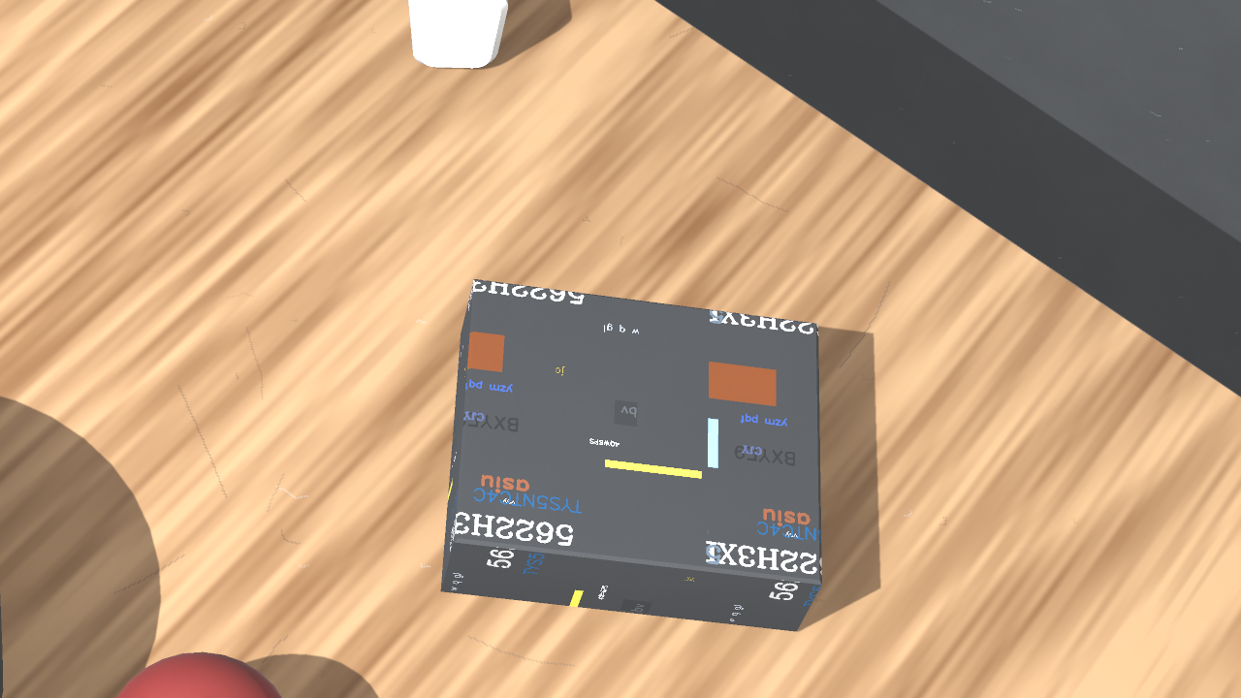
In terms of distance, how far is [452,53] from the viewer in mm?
697

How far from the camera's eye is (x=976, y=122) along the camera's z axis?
3.848 ft

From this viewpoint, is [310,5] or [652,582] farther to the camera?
[310,5]

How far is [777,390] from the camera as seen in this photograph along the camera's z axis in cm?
63.5

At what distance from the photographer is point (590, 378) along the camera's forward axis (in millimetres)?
627

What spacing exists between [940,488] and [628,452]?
92mm

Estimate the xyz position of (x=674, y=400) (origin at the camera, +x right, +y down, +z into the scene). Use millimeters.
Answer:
(13, 13, 628)

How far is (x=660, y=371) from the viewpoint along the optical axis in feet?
2.072

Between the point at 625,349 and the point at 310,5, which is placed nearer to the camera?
the point at 625,349

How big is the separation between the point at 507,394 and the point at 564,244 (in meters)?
0.073

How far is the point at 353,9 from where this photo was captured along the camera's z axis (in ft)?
2.329

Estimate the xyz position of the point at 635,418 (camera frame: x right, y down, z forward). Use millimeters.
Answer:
(4, 17, 623)

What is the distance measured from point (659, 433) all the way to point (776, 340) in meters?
0.043

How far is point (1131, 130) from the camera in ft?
3.667

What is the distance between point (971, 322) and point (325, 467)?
0.597 feet

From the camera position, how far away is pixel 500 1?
683mm

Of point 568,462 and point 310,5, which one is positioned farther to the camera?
point 310,5

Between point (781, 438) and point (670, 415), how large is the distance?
28mm

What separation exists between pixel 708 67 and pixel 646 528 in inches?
6.65

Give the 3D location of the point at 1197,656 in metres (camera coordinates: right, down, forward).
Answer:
(0.146, 0.078, 0.648)

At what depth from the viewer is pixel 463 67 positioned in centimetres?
70.3
